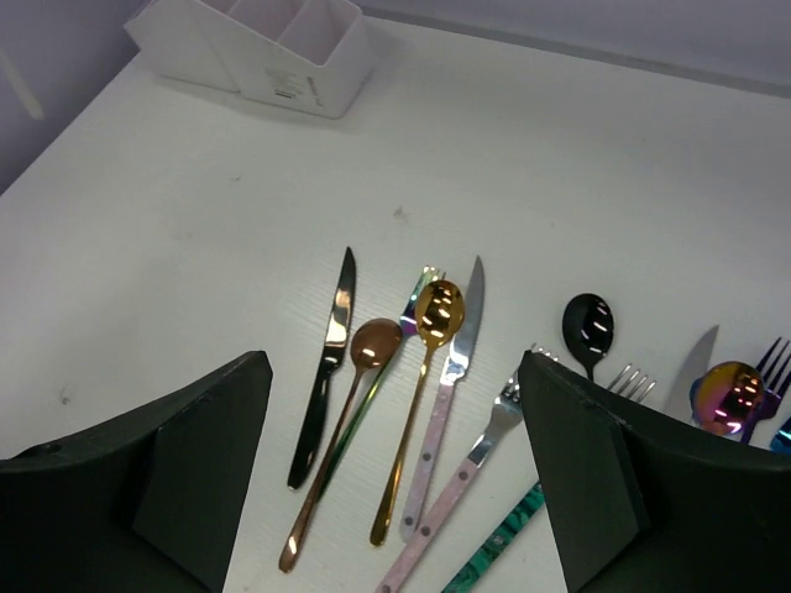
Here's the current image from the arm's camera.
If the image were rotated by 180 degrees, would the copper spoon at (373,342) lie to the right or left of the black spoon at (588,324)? right
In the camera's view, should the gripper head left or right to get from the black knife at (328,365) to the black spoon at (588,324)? right
